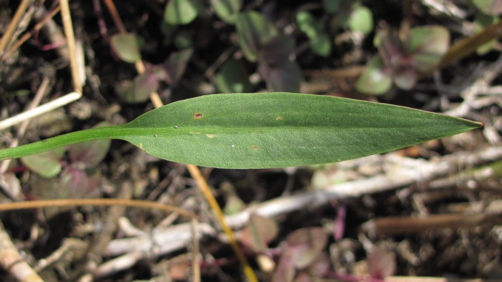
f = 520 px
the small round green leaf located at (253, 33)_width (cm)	1.0
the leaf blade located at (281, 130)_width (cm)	1.3
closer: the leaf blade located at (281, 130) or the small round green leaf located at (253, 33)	leaf blade
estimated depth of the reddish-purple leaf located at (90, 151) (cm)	12.1
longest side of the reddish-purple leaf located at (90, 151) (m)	0.010
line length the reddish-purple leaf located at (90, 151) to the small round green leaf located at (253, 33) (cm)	4.9
